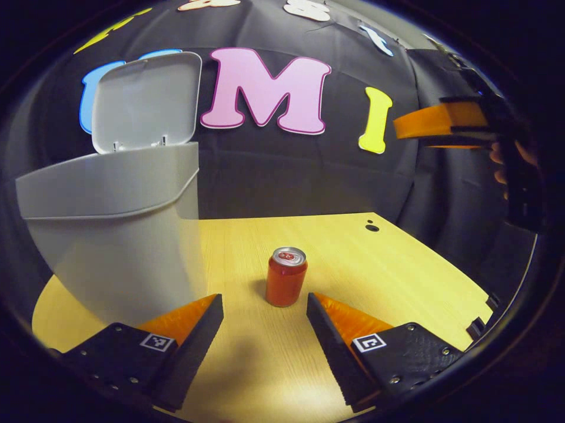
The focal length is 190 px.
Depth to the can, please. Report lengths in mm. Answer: ~276 millimeters
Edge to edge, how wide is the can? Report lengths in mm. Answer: ~60 millimeters
